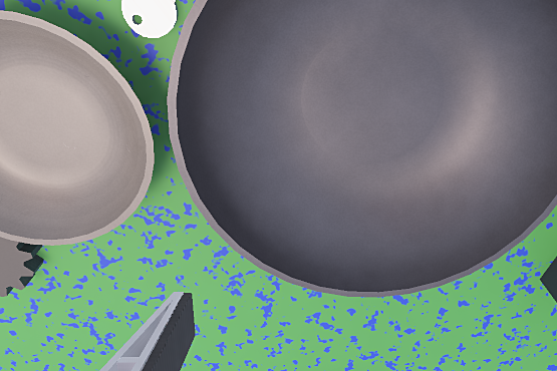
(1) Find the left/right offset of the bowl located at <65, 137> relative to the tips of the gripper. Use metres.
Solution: left 0.128m
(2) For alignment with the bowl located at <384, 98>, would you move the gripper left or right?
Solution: right
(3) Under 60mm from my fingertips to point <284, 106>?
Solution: no
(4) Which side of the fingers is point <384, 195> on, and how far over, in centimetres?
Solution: right 1.4cm
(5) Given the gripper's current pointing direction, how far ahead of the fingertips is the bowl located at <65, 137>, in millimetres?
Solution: 94mm
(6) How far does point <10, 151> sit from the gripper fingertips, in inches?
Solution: 7.1in
